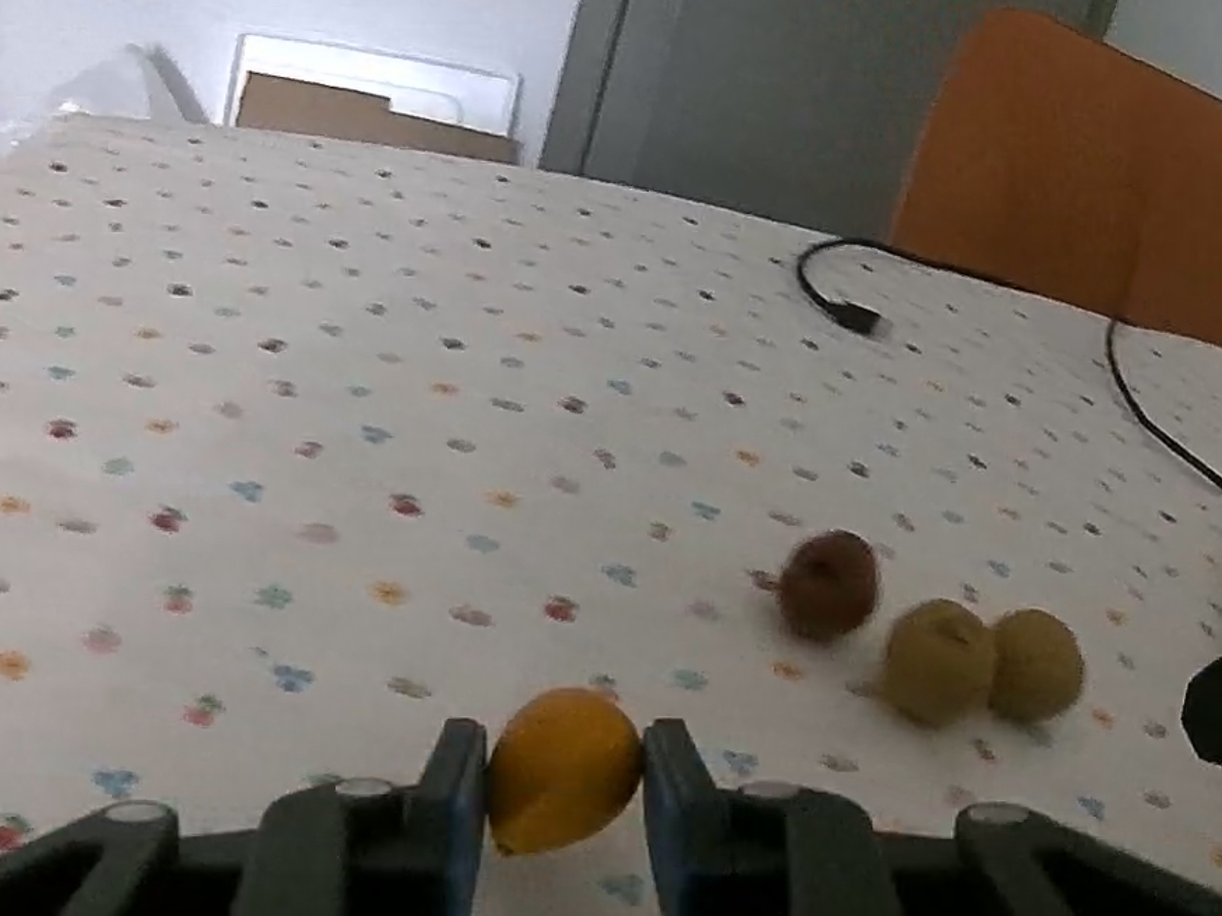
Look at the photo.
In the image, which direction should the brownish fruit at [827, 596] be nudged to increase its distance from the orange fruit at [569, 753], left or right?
Right
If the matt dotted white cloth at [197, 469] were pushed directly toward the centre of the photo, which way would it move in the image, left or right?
Right
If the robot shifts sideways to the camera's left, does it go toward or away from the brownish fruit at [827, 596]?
Away from
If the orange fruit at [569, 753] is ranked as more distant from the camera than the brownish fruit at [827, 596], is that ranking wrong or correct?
Wrong
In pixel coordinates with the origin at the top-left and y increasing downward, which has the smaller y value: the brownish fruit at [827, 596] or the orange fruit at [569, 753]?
The brownish fruit
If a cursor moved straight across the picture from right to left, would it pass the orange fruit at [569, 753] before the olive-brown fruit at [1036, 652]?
No
